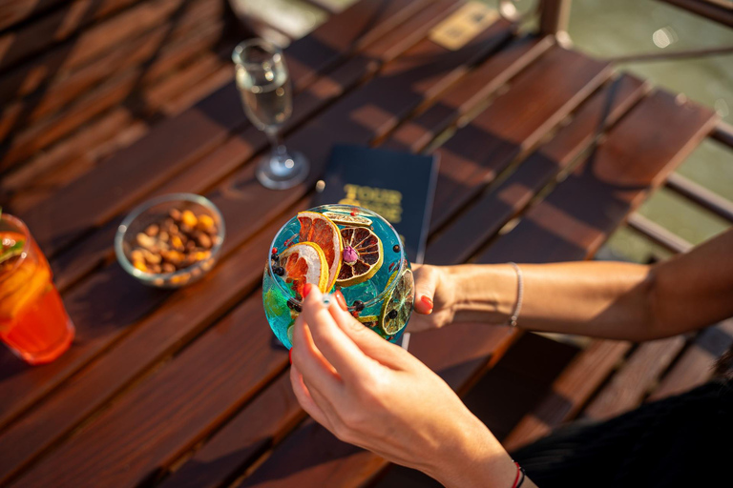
[INFO] the glass bowl at pixel (156, 217) to the bowl of mixed nuts at pixel (170, 240) straight line (millimeters): 37
[INFO] viewer distance to the champagne flute (millimeters): 803
[INFO] camera-to-bowl of mixed nuts at pixel (170, 240) distance (millimeters): 802
[INFO] the glass bowl at pixel (156, 217) est. width (millimeters): 116
[INFO] the bowl of mixed nuts at pixel (170, 240) physical width (millimeters): 116
